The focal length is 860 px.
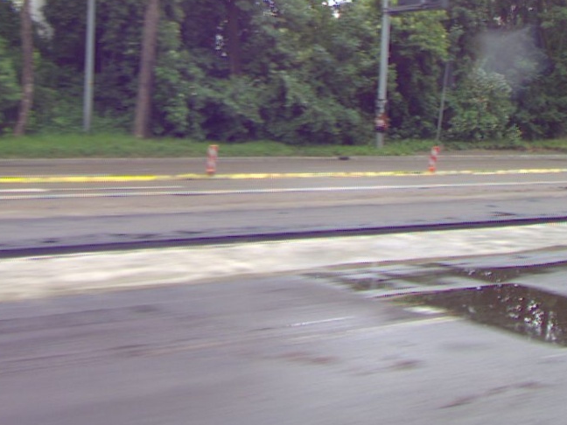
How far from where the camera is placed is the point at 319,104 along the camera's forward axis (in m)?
30.2

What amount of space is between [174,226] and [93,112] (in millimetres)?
17582

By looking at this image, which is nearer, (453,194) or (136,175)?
(453,194)

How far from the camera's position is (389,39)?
3759 cm

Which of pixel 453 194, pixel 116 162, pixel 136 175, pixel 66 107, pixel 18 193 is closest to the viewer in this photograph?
pixel 18 193

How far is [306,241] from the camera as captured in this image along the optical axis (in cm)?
1040

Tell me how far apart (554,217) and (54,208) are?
7.59 meters

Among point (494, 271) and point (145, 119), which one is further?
point (145, 119)

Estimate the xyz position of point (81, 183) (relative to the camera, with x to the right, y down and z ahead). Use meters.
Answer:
(-3.65, -0.49, 15.24)

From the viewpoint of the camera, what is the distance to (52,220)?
10.1 meters

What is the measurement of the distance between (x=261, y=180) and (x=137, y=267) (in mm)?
8704

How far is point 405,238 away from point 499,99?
2785 cm

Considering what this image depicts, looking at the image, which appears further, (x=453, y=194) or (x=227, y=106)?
(x=227, y=106)

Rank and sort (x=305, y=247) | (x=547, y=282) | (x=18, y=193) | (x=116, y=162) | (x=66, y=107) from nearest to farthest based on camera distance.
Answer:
1. (x=547, y=282)
2. (x=305, y=247)
3. (x=18, y=193)
4. (x=116, y=162)
5. (x=66, y=107)

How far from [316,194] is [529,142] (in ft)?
86.5

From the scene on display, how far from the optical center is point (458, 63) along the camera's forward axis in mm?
38045

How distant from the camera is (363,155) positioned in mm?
27251

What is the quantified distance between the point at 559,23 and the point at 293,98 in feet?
53.8

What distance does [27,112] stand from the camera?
2575 centimetres

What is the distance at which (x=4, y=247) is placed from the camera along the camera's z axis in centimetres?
873

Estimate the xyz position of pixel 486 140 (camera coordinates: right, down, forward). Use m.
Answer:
(8.28, -2.94, 37.05)

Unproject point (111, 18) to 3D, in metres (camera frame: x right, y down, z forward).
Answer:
(-5.77, -6.23, 28.09)

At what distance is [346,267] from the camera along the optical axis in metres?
8.85
